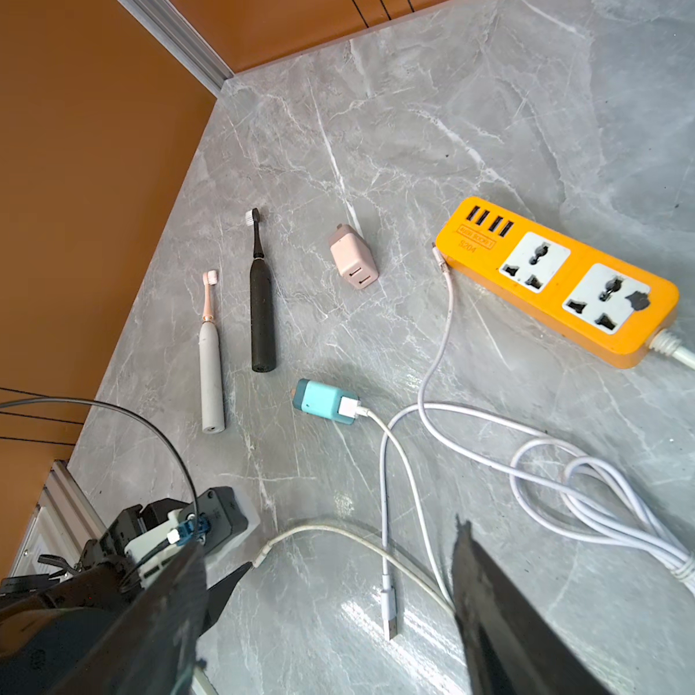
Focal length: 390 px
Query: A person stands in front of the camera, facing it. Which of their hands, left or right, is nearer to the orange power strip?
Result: Left.
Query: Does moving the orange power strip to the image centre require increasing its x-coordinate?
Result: No.
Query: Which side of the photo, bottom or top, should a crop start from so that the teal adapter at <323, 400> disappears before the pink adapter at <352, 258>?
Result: Bottom.
